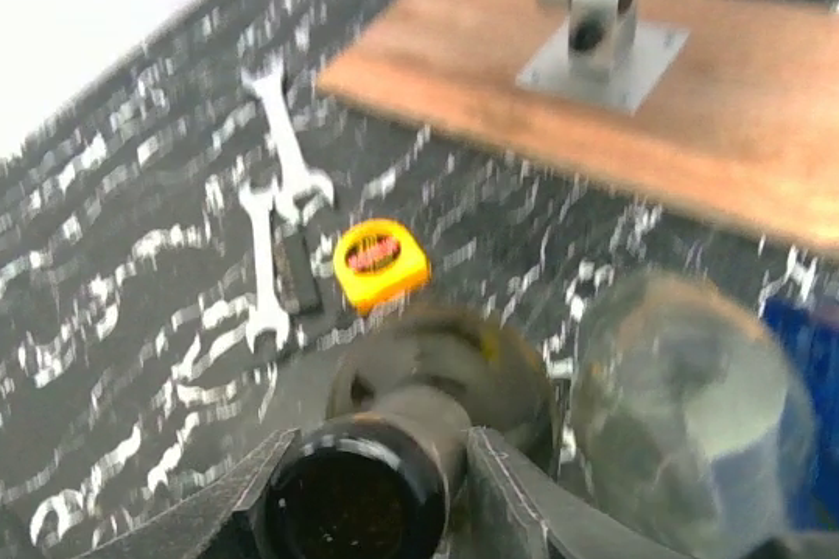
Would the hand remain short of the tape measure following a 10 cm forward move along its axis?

Yes.

